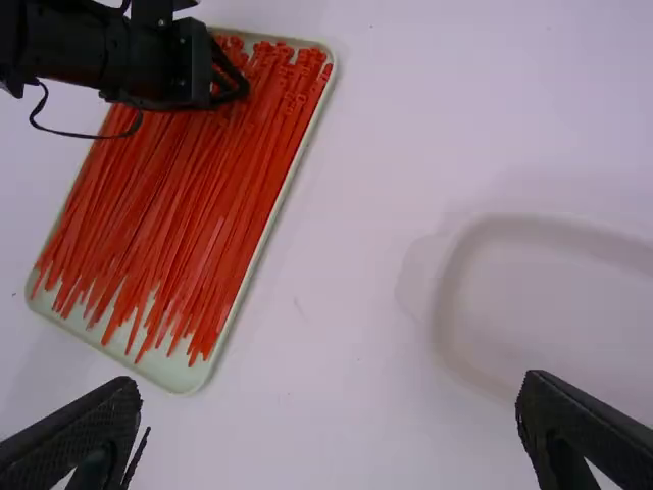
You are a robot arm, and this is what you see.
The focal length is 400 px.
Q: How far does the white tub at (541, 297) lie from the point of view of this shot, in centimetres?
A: 30.6
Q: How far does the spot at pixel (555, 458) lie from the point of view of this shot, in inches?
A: 3.2
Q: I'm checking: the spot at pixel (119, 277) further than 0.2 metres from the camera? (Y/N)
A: Y
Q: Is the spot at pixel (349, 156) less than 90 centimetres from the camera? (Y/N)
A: Y
